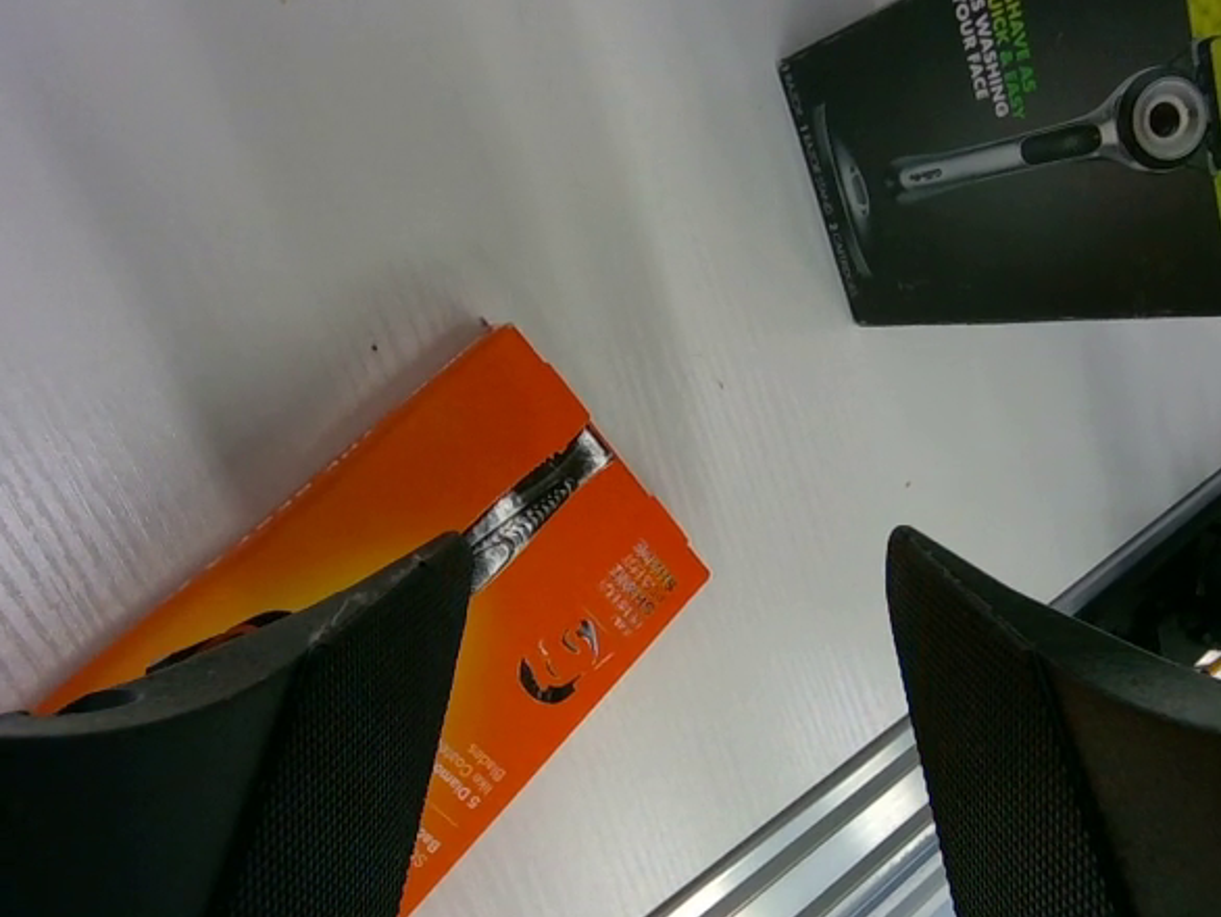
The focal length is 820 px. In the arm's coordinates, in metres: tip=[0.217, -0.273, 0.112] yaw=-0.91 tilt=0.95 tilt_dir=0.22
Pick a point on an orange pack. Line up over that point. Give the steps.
Orange pack: at (492, 457)
Spot straight below the gripper: (520, 502)
Offset right in the picture ≈ -0.008 m
Offset up in the picture ≈ 0.013 m
Picture right, in the arm's axes = (cos(yaw), sin(yaw)) = (cos(-0.91), sin(-0.91)) = (0.614, -0.790)
Picture up, in the arm's axes = (-sin(yaw), cos(yaw)) = (0.790, 0.614)
Move = offset right × picture right + offset up × picture up = -0.008 × (0.614, -0.790) + 0.013 × (0.790, 0.614) = (0.005, 0.014) m
Goal = tip + move = (0.217, -0.273) + (0.005, 0.014) = (0.222, -0.259) m
Length of the move = √(0.005² + 0.014²) = 0.015 m
Already lined up (within 0.02 m)? 0.015 < 0.02, so yes
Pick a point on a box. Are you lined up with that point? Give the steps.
Box: at (1076, 128)
Spot straight below the gripper: (520, 502)
Offset right in the picture ≈ 0.114 m
Offset up in the picture ≈ 0.093 m
Picture right, in the arm's axes = (cos(yaw), sin(yaw)) = (cos(-0.91), sin(-0.91)) = (0.614, -0.790)
Picture up, in the arm's axes = (-sin(yaw), cos(yaw)) = (0.790, 0.614)
Move = offset right × picture right + offset up × picture up = 0.114 × (0.614, -0.790) + 0.093 × (0.790, 0.614) = (0.143, -0.033) m
Goal = tip + move = (0.217, -0.273) + (0.143, -0.033) = (0.360, -0.306) m
Length of the move = √(0.143² + (-0.033)²) = 0.147 m
Lined up (within 0.02 m)? 0.147 ≥ 0.02, so no
